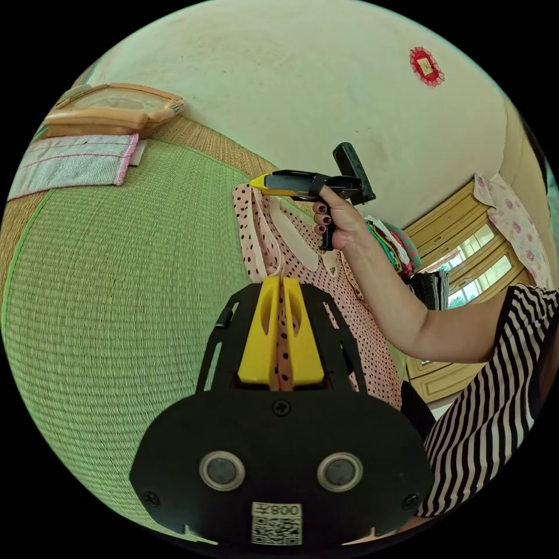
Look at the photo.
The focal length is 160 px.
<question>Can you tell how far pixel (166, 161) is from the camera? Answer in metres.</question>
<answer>Pixel (166, 161) sits about 0.303 metres away.</answer>
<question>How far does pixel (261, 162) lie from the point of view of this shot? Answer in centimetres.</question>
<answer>It's 77.6 centimetres away.</answer>
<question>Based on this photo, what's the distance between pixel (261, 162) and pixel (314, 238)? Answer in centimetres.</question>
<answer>I get 56.8 centimetres.</answer>
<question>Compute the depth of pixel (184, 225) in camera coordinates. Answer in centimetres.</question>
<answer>Maybe 27.7 centimetres.</answer>
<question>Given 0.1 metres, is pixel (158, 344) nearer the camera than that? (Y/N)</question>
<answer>N.</answer>
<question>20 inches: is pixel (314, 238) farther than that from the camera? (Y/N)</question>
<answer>Y.</answer>
